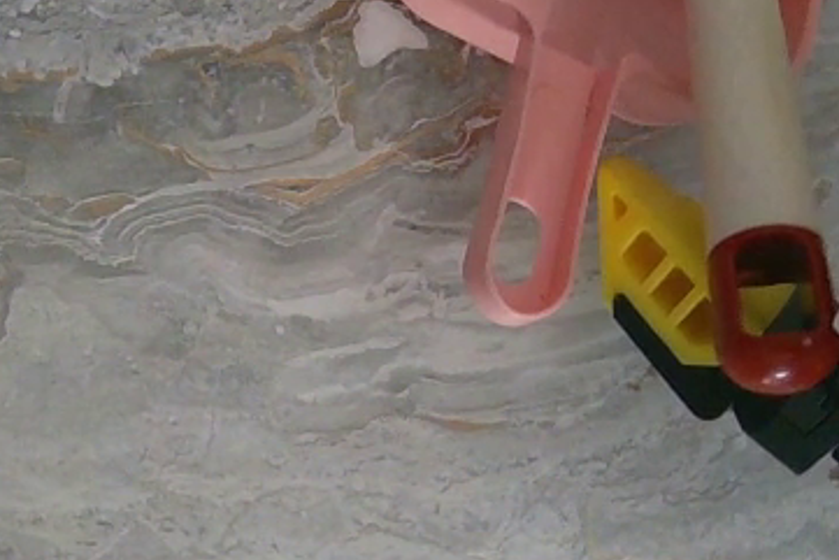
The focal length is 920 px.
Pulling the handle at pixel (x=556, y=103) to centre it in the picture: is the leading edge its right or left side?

Left.

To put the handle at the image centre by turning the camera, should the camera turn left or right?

Right.

